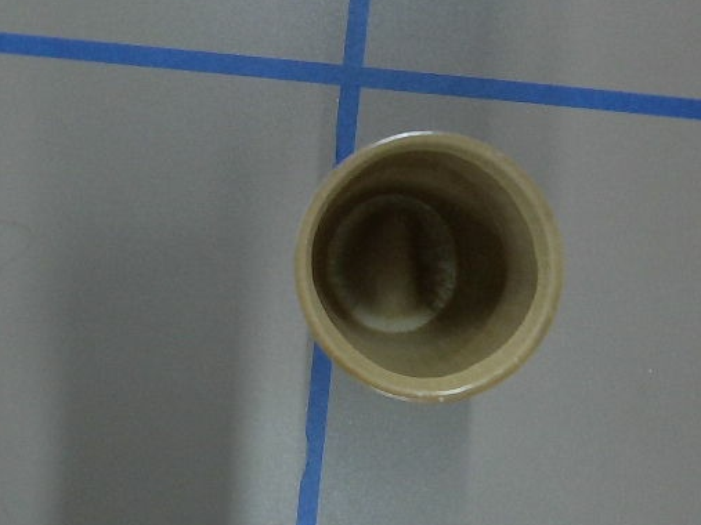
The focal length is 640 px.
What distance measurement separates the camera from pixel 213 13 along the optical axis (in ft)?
1.05

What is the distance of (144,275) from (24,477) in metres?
0.12

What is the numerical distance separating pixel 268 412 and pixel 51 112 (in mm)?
186

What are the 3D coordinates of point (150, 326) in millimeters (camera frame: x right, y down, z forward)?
(-102, 33, 321)

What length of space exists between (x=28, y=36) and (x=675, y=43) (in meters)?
0.32

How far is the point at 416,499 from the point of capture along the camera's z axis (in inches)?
12.84

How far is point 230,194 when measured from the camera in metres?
0.32

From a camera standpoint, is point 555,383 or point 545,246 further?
point 555,383

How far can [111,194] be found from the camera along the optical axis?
31.9 centimetres

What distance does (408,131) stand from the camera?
0.32 meters

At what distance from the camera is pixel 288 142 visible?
12.65 inches

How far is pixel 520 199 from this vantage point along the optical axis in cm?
21.8

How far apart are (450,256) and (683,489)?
17.2cm

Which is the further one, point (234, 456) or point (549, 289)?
point (234, 456)

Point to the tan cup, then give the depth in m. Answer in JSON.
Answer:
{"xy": [429, 267], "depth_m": 0.316}

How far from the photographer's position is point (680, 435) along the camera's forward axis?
32.9cm

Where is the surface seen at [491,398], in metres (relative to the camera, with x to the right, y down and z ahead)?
(0.072, 0.069, 0.326)

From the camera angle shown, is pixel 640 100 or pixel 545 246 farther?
pixel 640 100
